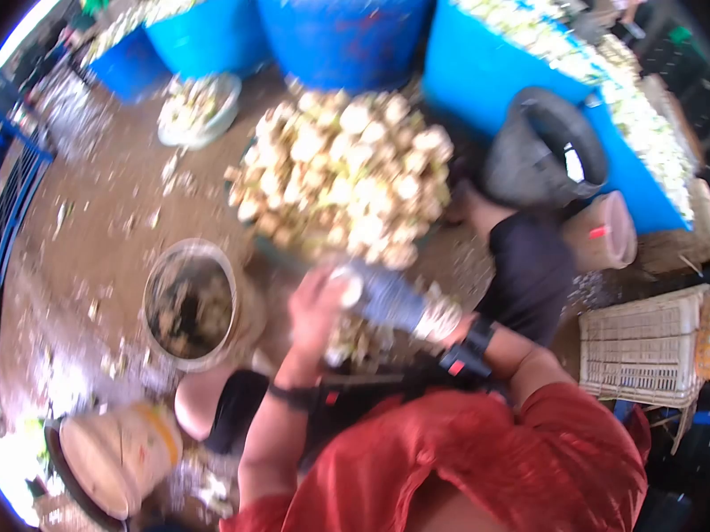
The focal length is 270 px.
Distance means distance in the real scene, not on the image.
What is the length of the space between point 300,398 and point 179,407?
19.5 cm

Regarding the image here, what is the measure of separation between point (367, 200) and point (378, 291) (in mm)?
231

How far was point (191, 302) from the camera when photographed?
624 millimetres

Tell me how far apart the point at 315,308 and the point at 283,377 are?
4.09 inches

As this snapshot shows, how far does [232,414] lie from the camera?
320mm

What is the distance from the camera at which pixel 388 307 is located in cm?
35.9

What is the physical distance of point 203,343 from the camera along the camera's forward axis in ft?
1.989

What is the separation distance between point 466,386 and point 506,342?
0.082 meters

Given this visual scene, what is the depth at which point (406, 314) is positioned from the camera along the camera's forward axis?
36.3 centimetres

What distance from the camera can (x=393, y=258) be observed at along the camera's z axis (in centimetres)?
52.8

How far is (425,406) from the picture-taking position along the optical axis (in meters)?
0.266

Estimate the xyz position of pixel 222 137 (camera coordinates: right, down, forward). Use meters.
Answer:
(-0.478, -0.467, 0.820)

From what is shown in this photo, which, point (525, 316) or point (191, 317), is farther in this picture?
point (191, 317)

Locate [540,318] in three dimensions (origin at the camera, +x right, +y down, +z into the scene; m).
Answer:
(0.295, 0.082, 0.353)

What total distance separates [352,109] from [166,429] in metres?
0.968

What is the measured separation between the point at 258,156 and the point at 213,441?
543 mm

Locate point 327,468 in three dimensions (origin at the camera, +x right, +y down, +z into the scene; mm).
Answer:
(-30, 220, 235)

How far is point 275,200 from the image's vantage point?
0.542m

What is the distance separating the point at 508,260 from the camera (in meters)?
0.422

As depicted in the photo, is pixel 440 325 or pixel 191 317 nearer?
pixel 440 325
